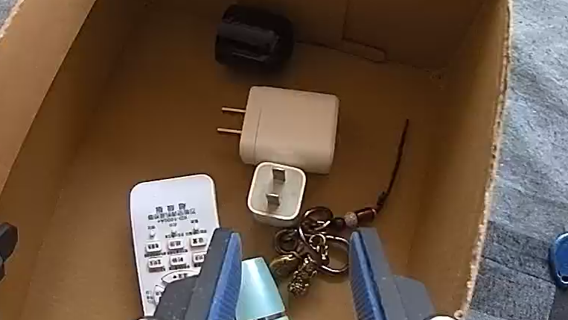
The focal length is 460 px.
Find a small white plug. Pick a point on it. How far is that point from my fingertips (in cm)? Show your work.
Where the fingertips would meet: pixel (300, 250), depth ≈ 12.9 cm
Small white plug: pixel (278, 196), depth ≈ 22.2 cm
Ahead = object depth - fingertip depth = 22.2 - 12.9 = 9.3 cm
Right of the fingertips ≈ -1.0 cm
Down from the fingertips ≈ -0.1 cm
Distance = √(ahead² + right² + down²) = √(9.3² + (-1.0)² + (-0.1)²) = 9.4 cm
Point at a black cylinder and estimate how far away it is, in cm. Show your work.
Pixel: (254, 39)
Edges: (216, 33), (293, 44)
Apparent span = √((293 - 216)² + (44 - 33)²) = 78 px
Real span ≈ 4.5 cm
Depth = focal length · real span / apparent span = 460 · 4.5 / 78 = 26.5 cm
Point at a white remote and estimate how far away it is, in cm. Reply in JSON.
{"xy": [172, 226], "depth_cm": 22.4}
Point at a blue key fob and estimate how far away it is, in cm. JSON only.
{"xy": [566, 259], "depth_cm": 23.8}
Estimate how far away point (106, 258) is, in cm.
24.1
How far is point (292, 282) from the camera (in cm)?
22.9
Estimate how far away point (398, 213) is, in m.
0.251
